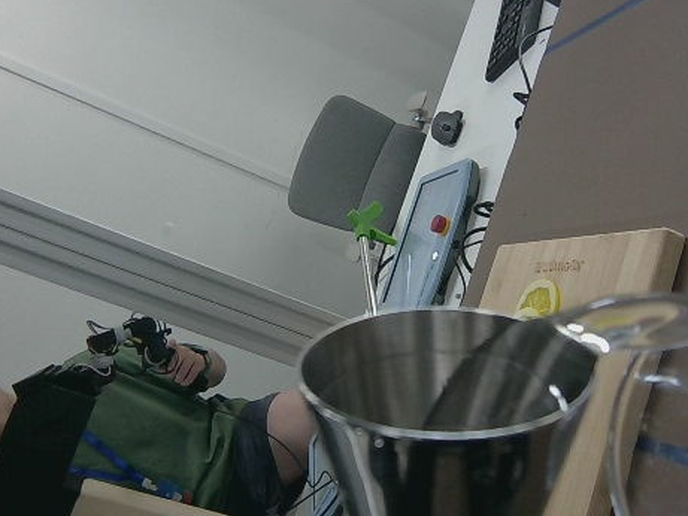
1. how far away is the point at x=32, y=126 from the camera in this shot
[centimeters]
Roughly 244.7 centimeters
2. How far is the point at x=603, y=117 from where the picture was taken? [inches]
Roughly 23.8 inches
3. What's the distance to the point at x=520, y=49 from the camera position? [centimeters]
Roughly 110.6 centimeters
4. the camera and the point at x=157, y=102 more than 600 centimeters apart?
No
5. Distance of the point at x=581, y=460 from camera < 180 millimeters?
No
